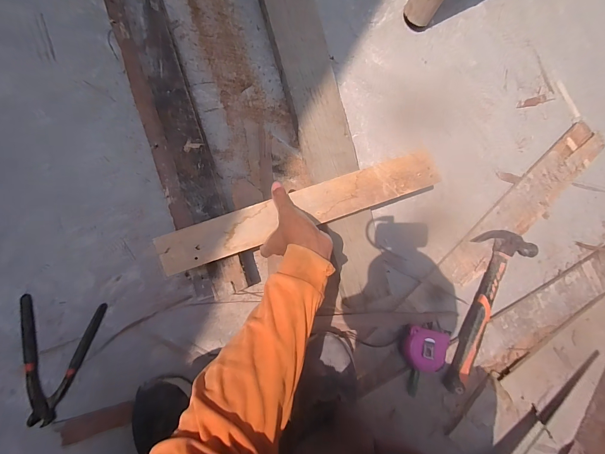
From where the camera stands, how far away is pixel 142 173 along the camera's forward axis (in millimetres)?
539

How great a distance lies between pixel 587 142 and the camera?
0.60 meters

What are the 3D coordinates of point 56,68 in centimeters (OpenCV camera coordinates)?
(-42.7, -27.5, 52.1)

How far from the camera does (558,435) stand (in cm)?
60.4

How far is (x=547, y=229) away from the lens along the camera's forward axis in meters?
0.61

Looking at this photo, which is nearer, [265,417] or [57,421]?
[265,417]

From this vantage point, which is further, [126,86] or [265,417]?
[126,86]

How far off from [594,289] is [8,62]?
117.6 centimetres

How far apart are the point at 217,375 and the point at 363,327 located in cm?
34.9

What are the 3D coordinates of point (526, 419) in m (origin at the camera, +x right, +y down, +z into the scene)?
(0.452, 0.387, 0.604)

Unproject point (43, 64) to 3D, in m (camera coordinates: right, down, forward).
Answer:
(-0.446, -0.281, 0.517)

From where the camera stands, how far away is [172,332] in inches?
21.79

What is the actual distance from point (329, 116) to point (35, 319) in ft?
2.04

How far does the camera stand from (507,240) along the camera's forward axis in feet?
1.87

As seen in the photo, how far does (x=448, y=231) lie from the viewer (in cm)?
59.6

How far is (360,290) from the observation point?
532 mm

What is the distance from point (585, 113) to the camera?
2.077ft

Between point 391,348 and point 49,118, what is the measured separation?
746mm

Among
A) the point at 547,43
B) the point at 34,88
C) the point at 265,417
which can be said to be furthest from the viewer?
the point at 547,43

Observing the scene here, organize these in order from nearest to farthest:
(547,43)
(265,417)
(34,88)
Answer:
(265,417) < (34,88) < (547,43)

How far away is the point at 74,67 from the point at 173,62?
0.622 feet

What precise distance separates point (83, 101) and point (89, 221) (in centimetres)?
21.2

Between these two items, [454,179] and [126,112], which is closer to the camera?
[126,112]
